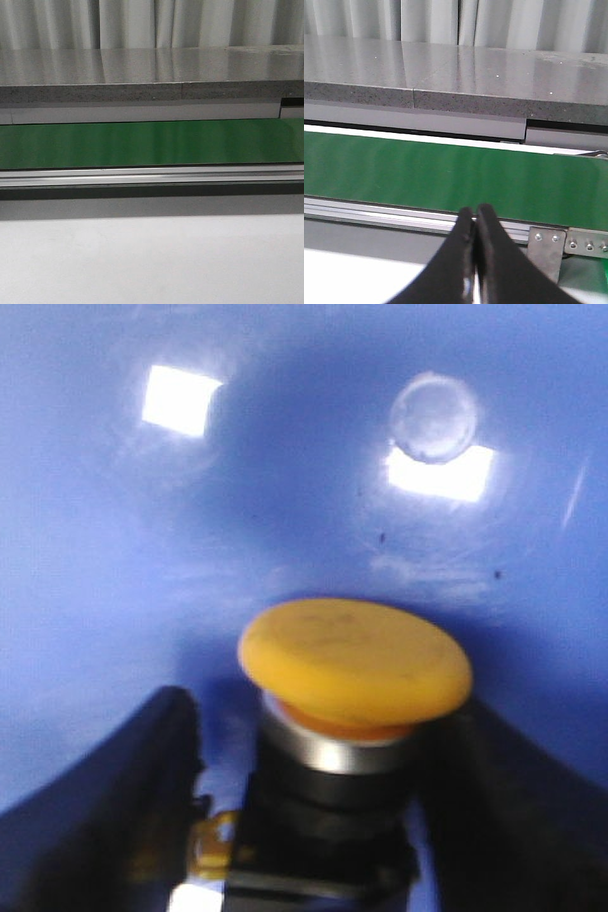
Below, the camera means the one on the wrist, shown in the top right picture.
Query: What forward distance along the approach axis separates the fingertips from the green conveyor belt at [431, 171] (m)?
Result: 0.244 meters
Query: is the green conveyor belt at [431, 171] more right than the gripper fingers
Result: no
